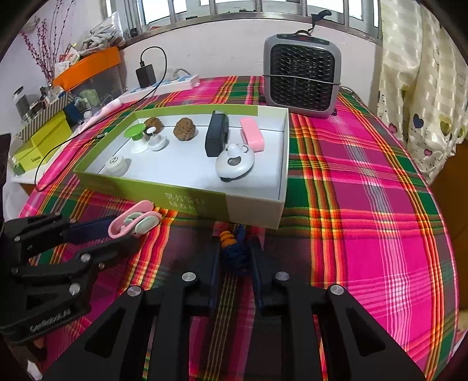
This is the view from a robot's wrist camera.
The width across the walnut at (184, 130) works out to 0.03m.
